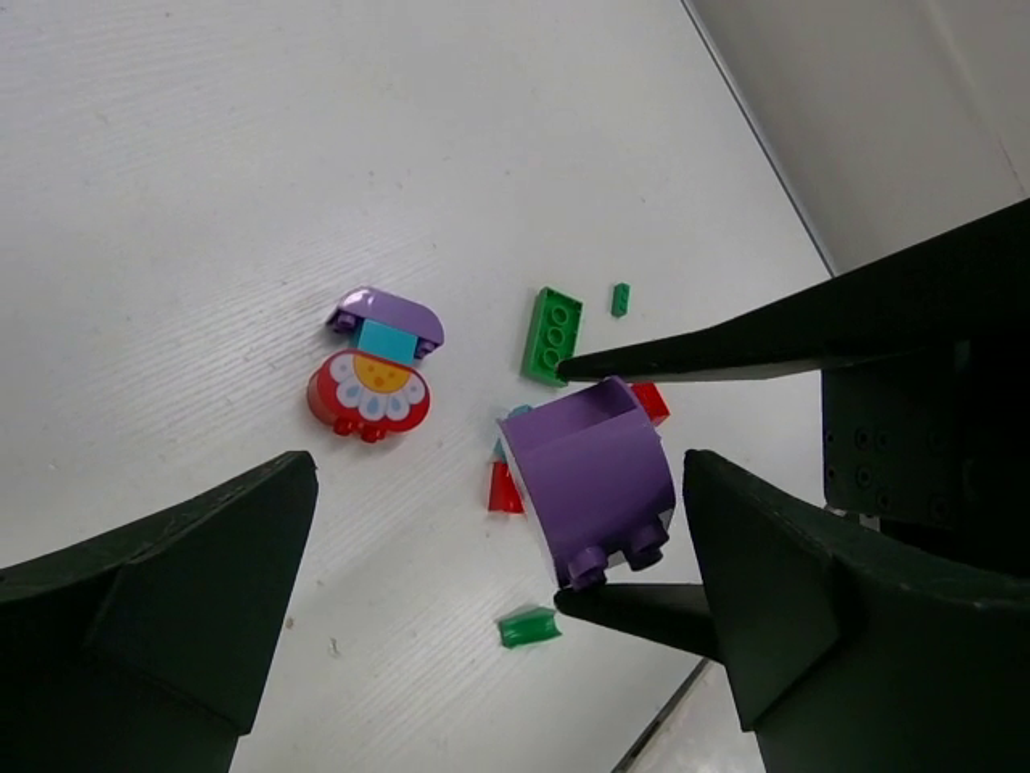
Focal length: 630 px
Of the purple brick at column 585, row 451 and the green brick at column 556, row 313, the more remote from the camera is the green brick.
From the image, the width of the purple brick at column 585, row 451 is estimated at 3 centimetres.
